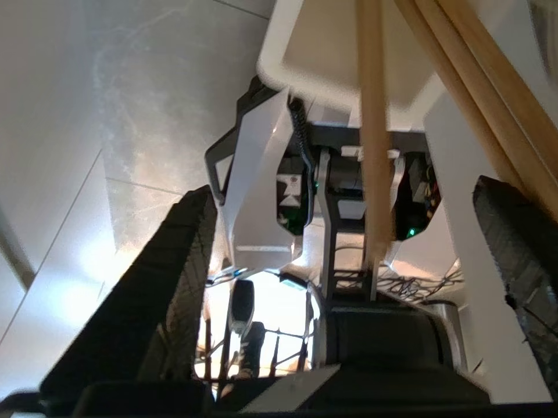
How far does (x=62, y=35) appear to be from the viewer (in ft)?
2.114

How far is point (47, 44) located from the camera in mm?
603

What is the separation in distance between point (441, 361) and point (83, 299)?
0.932m

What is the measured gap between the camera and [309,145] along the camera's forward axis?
67.7 centimetres

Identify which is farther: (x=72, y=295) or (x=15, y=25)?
(x=72, y=295)

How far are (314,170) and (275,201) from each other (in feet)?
0.344

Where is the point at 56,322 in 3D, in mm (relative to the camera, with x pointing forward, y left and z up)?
(852, 479, -246)

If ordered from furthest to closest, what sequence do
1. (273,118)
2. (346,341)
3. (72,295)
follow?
1. (72,295)
2. (273,118)
3. (346,341)

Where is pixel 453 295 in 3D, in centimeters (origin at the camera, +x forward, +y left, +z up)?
(150.0, -72.4, -36.3)

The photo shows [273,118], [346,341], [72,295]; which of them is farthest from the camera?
[72,295]

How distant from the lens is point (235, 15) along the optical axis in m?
0.761

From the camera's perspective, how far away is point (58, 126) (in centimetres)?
69.8

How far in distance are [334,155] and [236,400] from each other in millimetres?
490

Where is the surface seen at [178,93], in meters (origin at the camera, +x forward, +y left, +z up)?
(0.921, 0.237, 0.274)

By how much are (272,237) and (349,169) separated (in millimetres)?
252

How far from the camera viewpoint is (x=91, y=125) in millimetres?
864

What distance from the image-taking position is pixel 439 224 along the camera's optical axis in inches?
30.98

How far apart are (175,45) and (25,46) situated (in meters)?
0.332

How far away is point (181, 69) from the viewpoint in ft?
2.854

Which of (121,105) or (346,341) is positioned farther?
(121,105)

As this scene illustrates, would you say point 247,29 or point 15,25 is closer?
point 15,25

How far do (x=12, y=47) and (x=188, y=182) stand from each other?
2.176 feet

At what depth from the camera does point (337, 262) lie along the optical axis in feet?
2.731
